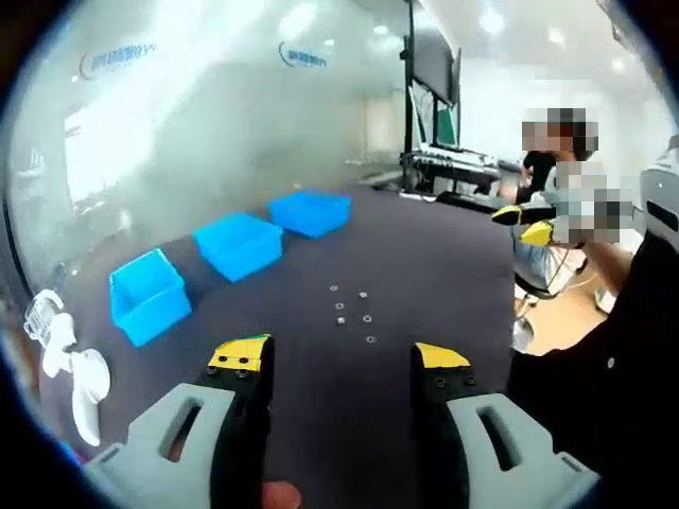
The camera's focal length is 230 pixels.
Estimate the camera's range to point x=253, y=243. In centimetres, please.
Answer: 32.5
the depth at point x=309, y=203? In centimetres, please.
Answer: 56.6
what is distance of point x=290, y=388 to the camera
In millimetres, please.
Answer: 175
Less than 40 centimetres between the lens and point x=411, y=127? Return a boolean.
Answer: false
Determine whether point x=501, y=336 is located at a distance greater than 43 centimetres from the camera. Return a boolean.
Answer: false
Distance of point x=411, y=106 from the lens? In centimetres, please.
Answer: 80.2
